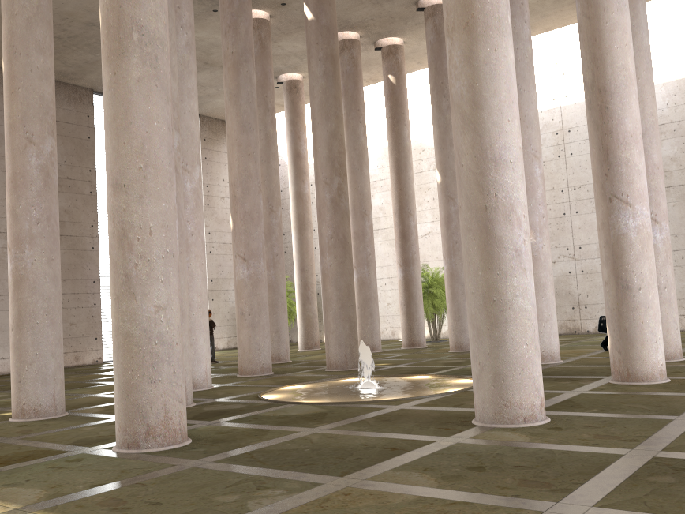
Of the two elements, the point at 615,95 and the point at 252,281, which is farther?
the point at 252,281

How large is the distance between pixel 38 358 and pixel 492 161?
770cm

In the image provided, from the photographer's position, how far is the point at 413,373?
14.5 meters

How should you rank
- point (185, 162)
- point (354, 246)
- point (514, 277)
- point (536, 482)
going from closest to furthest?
point (536, 482) → point (514, 277) → point (185, 162) → point (354, 246)

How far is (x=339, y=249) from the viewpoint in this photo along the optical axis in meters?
16.6

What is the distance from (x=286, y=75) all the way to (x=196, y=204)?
550 inches

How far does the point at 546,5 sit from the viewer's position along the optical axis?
21.9 m

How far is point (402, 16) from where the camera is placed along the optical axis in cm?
2204

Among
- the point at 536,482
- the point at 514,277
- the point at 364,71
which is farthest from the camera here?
the point at 364,71

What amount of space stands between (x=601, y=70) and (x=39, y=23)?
30.2 feet

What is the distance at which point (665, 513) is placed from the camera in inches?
175

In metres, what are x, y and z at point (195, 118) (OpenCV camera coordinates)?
(-3.06, -2.89, 14.52)

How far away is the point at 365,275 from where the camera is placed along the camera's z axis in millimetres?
22448

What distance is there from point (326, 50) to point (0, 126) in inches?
522

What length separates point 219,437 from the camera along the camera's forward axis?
27.4 feet

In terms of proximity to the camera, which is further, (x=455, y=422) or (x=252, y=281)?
(x=252, y=281)

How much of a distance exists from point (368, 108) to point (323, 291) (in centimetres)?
1579

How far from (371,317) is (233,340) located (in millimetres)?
10956

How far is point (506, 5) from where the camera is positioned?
8.27m

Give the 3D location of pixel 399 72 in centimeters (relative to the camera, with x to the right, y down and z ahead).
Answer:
(194, -628, 2376)

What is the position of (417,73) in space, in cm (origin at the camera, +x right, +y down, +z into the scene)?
(316, -772, 2935)

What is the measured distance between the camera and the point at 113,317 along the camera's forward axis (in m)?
7.96

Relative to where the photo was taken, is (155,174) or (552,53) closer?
(155,174)
